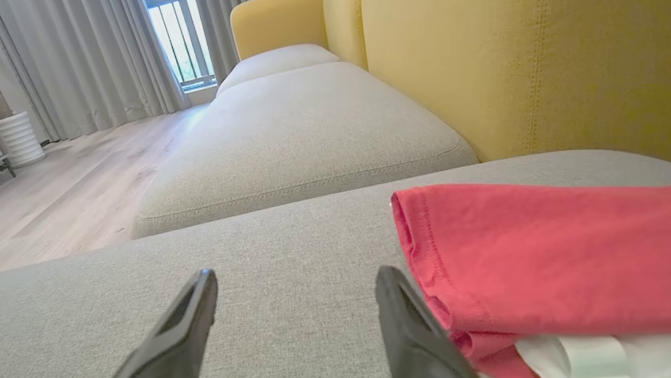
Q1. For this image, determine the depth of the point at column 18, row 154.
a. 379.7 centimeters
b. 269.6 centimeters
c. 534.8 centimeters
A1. b

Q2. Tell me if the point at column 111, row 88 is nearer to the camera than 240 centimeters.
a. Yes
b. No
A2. b

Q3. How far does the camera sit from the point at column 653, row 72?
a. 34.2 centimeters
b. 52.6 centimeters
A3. b

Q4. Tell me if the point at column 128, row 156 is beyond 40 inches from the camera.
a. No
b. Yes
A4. b

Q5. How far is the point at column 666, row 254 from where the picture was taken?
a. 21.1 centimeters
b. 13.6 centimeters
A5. a

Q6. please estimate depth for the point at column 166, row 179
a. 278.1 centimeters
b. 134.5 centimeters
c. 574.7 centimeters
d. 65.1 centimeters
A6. d

